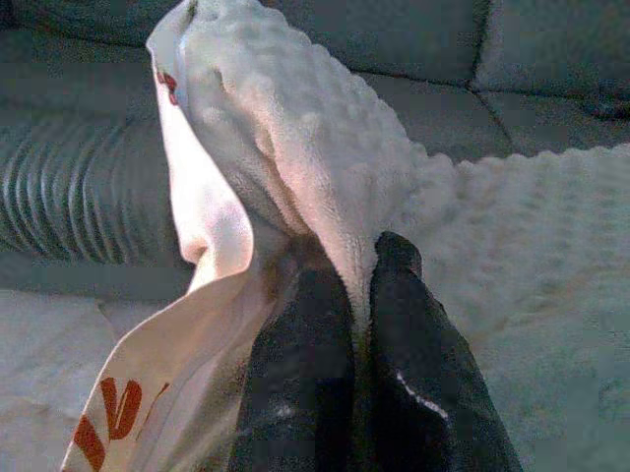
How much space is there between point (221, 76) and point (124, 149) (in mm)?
510

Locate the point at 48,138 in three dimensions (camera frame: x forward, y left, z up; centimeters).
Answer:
(55.9, 37.9, 13.9)

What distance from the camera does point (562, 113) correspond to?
846 millimetres

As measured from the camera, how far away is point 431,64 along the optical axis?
0.911 meters

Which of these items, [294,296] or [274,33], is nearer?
[294,296]

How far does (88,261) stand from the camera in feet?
1.942

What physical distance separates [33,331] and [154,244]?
0.521 m

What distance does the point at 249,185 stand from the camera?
97mm

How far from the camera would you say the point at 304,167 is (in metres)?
0.088

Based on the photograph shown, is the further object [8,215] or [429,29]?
[429,29]

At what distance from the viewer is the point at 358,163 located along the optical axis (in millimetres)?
103

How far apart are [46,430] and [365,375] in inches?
34.75

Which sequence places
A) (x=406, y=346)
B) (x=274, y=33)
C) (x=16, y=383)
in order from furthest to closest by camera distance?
1. (x=16, y=383)
2. (x=274, y=33)
3. (x=406, y=346)

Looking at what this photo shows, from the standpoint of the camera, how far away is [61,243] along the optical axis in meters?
0.555

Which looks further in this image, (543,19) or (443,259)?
(543,19)

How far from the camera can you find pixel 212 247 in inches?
3.74

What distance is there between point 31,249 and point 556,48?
1083 millimetres

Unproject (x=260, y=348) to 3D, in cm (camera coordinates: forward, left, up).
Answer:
(6.5, 0.9, -1.8)

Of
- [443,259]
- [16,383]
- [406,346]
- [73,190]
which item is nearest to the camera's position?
[406,346]

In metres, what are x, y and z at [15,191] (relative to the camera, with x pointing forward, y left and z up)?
(0.517, 0.395, 0.060)

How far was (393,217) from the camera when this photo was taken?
107mm

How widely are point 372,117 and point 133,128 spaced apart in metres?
0.564

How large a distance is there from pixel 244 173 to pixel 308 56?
6.3 centimetres
